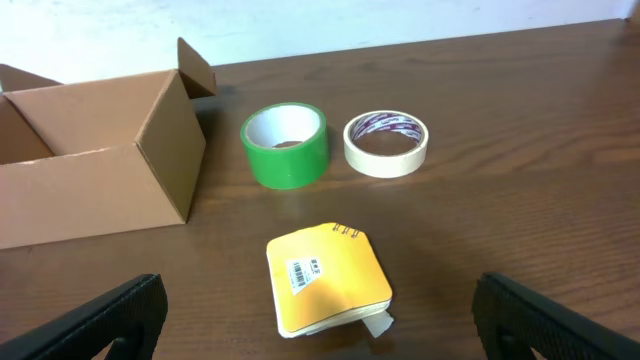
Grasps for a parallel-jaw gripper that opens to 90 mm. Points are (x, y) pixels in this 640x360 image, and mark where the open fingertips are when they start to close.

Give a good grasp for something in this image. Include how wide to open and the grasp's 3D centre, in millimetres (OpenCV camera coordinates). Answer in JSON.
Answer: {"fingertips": [[269, 297], [382, 266]], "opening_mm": 90, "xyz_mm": [8, 78, 247]}

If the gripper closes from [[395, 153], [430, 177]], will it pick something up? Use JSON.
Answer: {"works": true}

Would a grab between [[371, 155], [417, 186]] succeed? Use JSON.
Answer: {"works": true}

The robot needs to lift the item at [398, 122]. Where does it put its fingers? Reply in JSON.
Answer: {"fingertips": [[396, 153], [415, 184]]}

